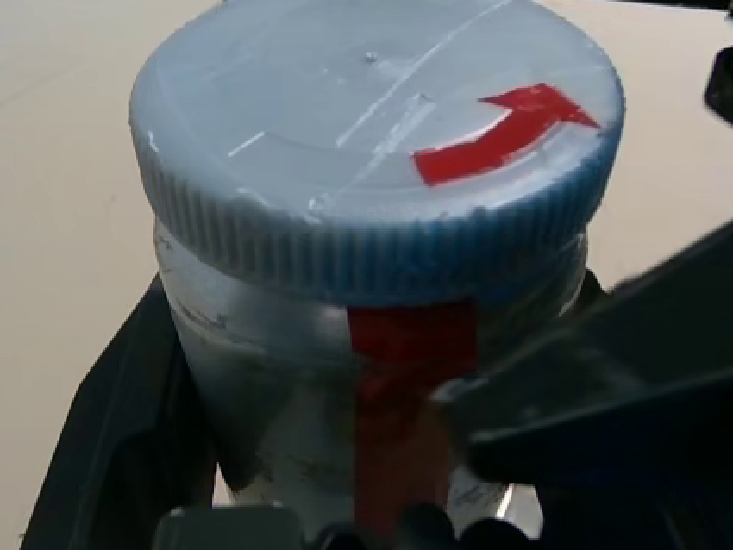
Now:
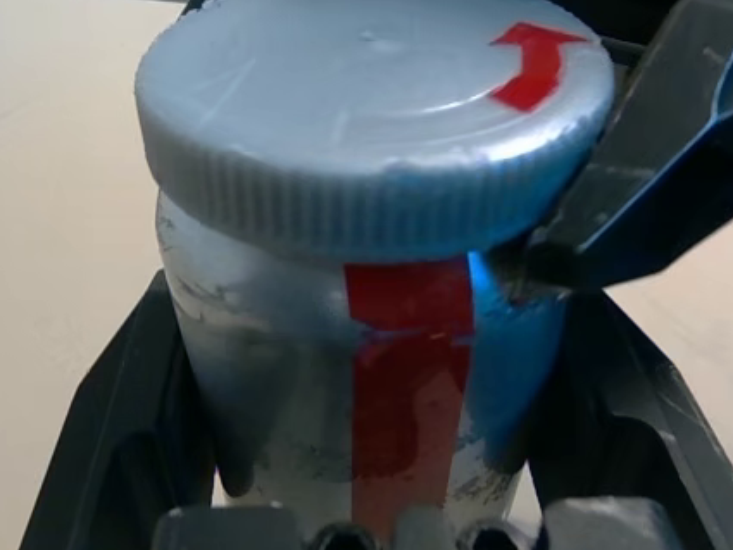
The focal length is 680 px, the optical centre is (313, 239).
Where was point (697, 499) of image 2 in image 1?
on the gripper
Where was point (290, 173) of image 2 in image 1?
moved
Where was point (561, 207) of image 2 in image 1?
on the gripper
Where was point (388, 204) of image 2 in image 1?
moved
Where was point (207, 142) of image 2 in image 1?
moved
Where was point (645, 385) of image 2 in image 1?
on the gripper
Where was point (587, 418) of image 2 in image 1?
on the gripper
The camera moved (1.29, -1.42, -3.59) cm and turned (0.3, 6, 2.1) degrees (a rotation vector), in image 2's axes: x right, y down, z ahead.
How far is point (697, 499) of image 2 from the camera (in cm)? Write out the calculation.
Same point in image 1: it moves with the camera, so can't triangulate
Depth ~ 6.9 cm
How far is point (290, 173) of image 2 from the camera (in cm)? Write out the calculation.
Same point in image 1: it moved, so can't triangulate
Depth ~ 6.7 cm
